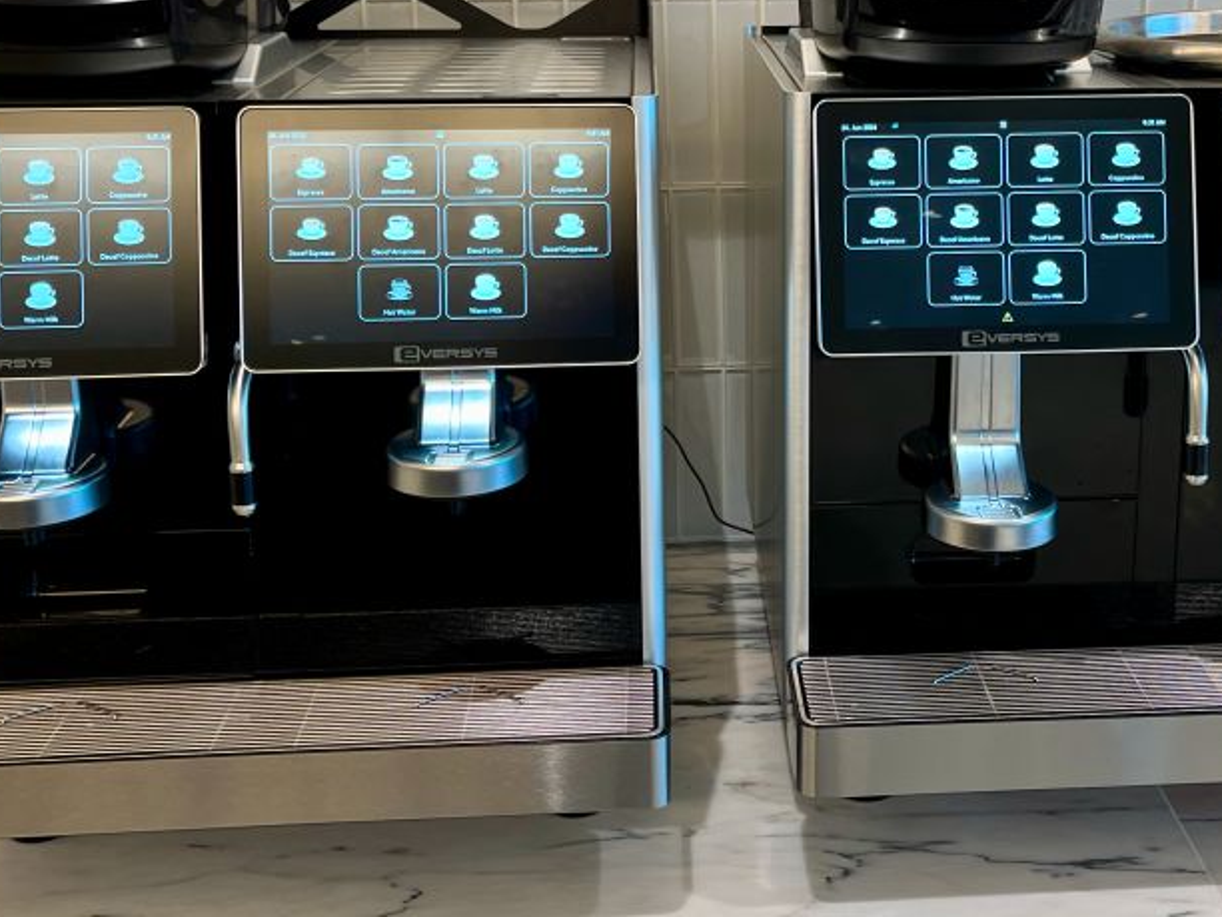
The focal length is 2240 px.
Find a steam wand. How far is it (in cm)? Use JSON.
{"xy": [240, 434], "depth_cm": 144.9}
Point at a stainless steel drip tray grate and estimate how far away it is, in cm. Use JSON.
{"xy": [250, 720], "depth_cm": 149.5}
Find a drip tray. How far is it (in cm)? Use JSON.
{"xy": [250, 754], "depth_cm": 145.9}
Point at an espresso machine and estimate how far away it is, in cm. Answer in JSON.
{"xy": [250, 414], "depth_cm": 151.9}
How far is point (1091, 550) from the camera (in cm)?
160.2
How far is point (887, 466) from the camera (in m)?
1.57
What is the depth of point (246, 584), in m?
1.56
